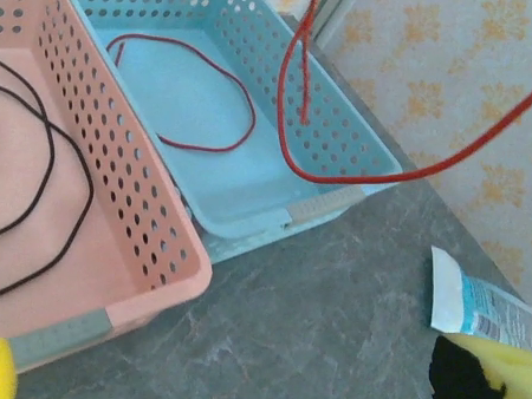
Is a leftward sweep from the image centre the one that risks meeting the blue-white packet seen at (469, 305)? no
Would a small move of the gripper to the camera's left take it farther from the blue-white packet seen at (469, 305)? yes
